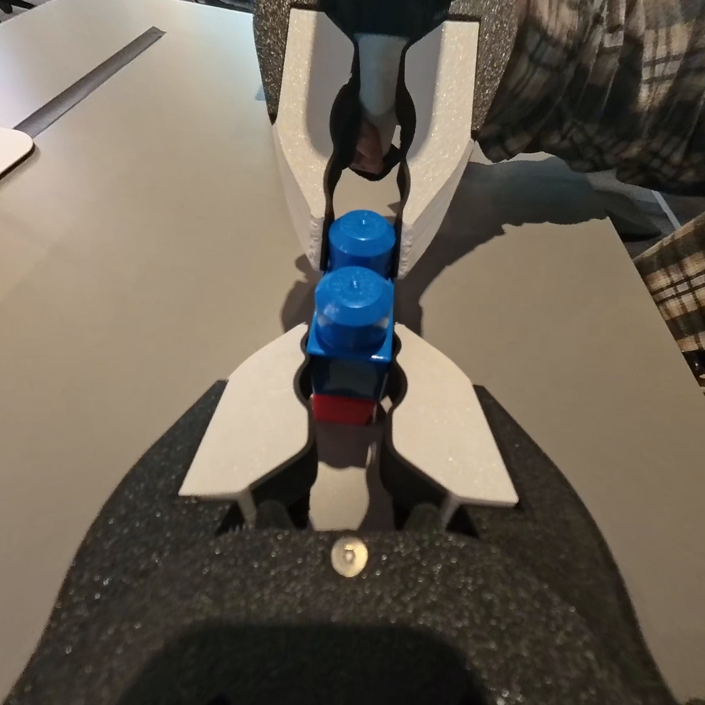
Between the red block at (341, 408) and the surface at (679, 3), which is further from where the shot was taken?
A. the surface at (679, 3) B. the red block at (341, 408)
A. the surface at (679, 3)
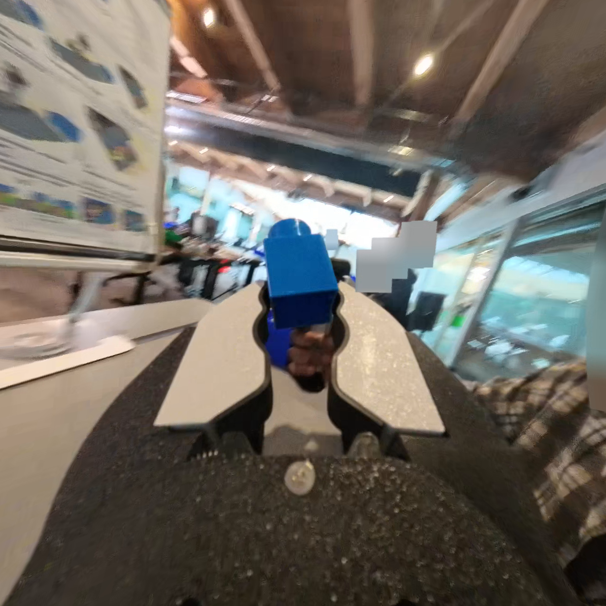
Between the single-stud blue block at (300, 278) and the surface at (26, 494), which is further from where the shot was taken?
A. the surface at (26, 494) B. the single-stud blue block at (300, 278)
A. the surface at (26, 494)
